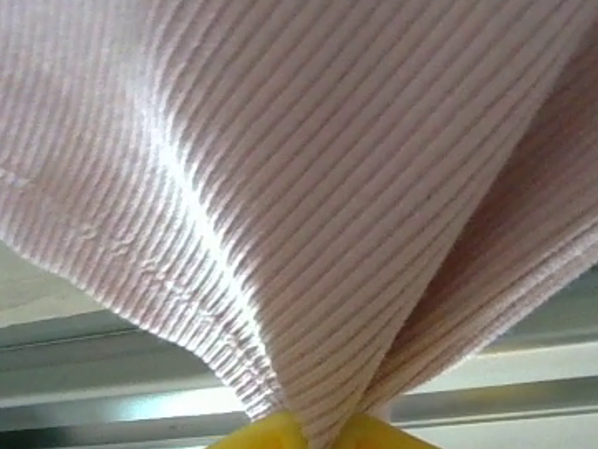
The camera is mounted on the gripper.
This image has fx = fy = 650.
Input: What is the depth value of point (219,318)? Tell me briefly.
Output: 10.0 cm.
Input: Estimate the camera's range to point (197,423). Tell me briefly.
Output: It's roughly 14.0 cm from the lens.
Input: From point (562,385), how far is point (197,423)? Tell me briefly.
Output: Just about 7.4 cm.
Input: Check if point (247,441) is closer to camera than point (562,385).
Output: Yes.
